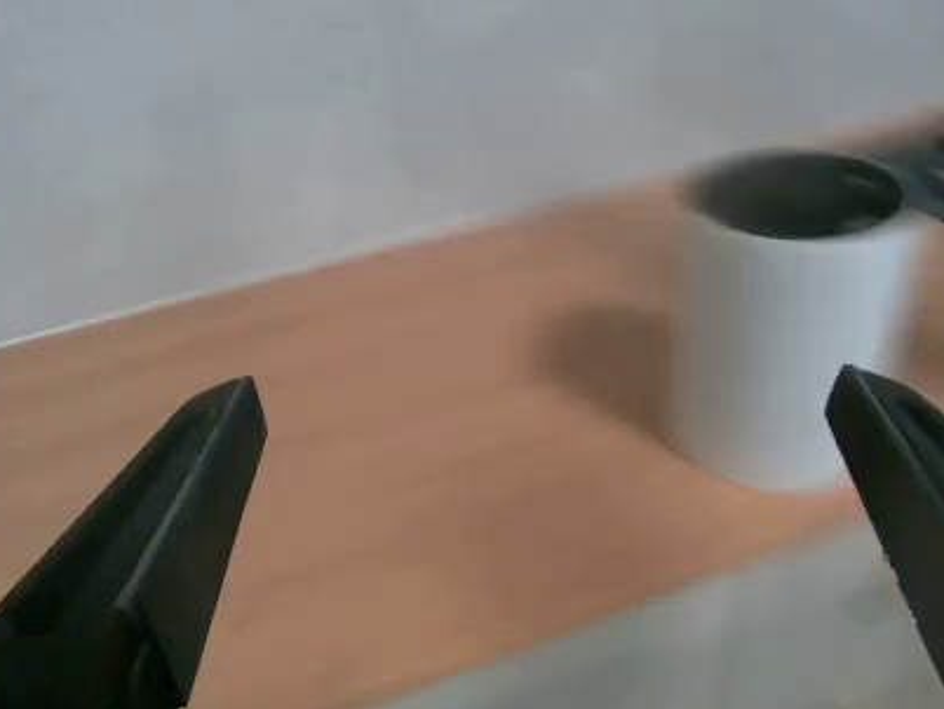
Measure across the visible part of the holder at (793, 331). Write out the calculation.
Physical size ≈ 23.4 cm
Edges: (777, 489), (813, 153)
Apparent size = √((813 - 777)² + (489 - 153)²) = 338 px
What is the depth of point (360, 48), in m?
0.818
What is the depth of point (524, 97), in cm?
92.5
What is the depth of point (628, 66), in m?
0.959
